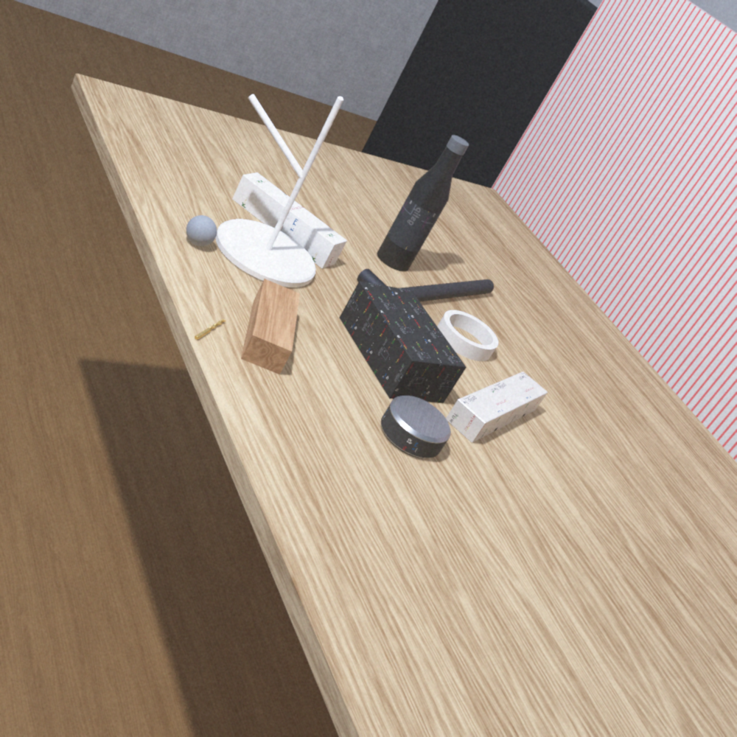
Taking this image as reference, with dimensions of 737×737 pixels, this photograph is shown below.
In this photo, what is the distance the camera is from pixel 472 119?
3.254 meters

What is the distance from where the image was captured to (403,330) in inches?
52.30

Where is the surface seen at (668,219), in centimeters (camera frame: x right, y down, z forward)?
(54.6, -27.1, 182.1)

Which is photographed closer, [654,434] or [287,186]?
[654,434]

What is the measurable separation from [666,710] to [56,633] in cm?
124.3

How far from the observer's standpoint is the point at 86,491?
222.4 cm

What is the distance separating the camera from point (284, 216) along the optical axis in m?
1.422

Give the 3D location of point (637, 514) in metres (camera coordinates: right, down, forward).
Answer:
(0.369, 0.200, 1.367)

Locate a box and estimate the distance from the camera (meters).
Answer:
[401, 343], 1.298 meters

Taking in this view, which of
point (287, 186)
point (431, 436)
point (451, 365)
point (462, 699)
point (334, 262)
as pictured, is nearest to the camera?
point (462, 699)

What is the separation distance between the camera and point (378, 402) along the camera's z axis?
4.224 ft

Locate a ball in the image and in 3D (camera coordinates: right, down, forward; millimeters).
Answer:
[201, 231], at (-228, -188, 1366)

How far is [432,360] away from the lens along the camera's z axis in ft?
4.265

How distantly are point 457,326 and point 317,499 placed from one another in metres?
0.571

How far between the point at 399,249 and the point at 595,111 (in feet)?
2.098

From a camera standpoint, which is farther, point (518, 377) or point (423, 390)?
point (518, 377)

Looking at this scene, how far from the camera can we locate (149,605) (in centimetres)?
205.4

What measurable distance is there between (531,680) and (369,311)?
1.813 ft

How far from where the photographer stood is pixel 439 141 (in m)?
3.382
